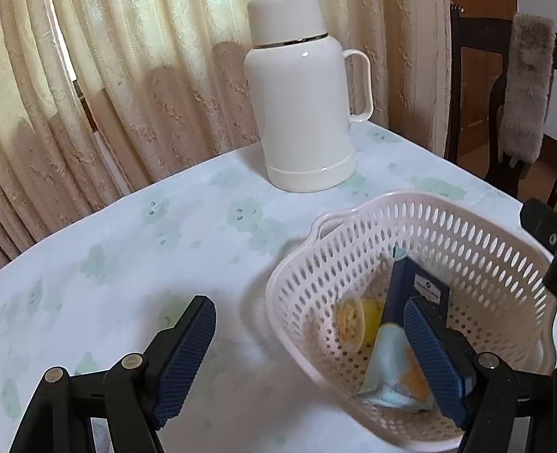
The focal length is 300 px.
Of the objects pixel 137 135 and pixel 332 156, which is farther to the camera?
pixel 137 135

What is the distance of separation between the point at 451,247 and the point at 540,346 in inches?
4.64

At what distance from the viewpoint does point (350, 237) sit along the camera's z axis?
225 millimetres

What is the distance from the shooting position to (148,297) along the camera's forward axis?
0.294m

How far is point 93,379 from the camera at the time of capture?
0.069 metres

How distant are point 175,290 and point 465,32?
827mm

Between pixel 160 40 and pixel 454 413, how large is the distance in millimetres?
922

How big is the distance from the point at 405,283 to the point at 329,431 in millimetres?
119

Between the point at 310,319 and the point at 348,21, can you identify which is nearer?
the point at 310,319

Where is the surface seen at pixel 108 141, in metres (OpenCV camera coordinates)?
(-0.505, -0.243, 0.752)

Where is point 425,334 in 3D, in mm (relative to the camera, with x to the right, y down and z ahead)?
(48, 36, 85)

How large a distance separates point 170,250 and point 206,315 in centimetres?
25.6

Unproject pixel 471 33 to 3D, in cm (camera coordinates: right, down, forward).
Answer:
(46.7, -48.6, 51.3)

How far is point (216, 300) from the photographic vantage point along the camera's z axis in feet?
0.906

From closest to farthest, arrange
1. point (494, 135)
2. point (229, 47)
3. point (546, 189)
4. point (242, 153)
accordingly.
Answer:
point (242, 153)
point (494, 135)
point (229, 47)
point (546, 189)

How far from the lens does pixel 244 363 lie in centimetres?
22.2

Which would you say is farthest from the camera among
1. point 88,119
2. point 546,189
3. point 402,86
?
point 546,189

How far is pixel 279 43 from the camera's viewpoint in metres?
0.274

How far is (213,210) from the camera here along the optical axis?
1.264 feet

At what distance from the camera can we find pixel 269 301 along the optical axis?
0.576 ft

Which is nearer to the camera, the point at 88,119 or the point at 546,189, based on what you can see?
the point at 88,119

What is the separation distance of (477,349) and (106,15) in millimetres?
892

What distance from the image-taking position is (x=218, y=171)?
0.446 meters
